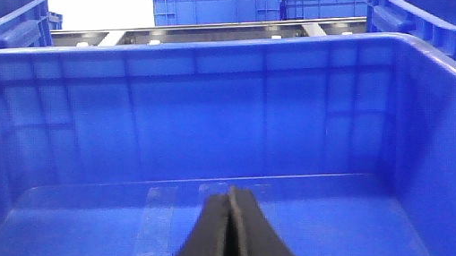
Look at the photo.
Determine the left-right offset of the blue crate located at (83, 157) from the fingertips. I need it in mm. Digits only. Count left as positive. 157
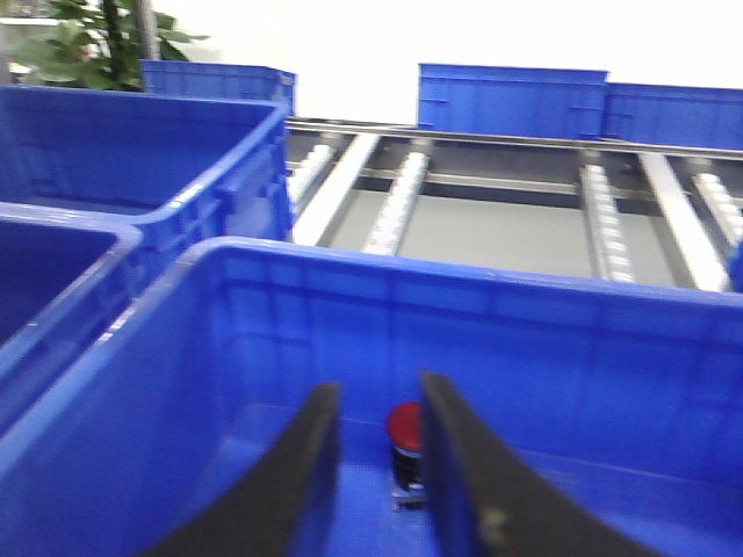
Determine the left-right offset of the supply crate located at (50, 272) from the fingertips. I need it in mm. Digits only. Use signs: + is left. 265
